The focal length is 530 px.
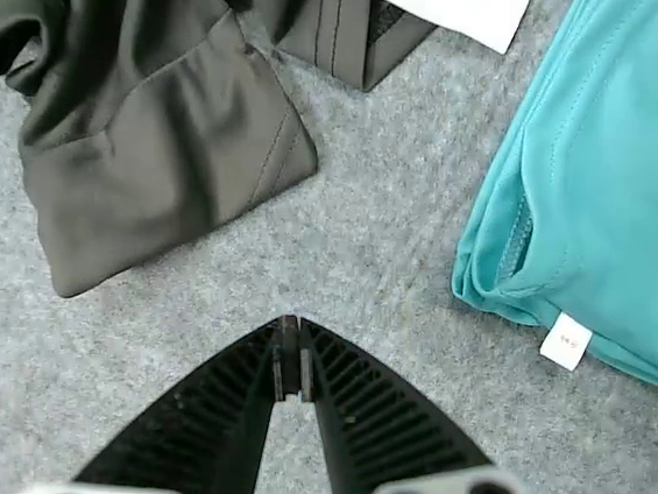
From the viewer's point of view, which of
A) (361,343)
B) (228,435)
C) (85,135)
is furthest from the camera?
(361,343)

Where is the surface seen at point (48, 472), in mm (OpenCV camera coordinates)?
(-118, 95, 222)

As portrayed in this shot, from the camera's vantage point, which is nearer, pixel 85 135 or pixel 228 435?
pixel 228 435

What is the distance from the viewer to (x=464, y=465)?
3.26 inches

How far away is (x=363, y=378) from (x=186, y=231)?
3.79 inches

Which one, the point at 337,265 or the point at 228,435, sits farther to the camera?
the point at 337,265

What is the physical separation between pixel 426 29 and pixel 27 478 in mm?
238

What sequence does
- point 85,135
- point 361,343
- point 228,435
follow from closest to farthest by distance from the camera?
point 228,435 < point 85,135 < point 361,343

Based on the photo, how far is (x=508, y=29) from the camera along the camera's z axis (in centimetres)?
18.1

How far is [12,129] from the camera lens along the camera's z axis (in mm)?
194

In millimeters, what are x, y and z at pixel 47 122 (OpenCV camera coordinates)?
(-90, -40, 168)

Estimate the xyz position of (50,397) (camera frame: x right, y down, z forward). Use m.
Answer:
(-0.113, 0.061, 0.214)

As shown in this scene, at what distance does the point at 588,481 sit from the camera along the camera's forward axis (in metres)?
0.21

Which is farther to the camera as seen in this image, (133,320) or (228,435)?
(133,320)

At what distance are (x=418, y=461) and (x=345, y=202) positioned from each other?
12.3 centimetres

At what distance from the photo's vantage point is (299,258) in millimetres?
201

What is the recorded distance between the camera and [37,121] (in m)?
0.17

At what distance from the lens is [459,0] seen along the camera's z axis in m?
0.18

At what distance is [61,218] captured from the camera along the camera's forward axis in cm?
16.8

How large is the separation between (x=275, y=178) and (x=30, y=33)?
0.09 metres

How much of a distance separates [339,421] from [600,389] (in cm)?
15.0

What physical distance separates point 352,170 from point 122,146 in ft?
0.26

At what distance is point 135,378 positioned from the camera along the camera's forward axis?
0.21 meters
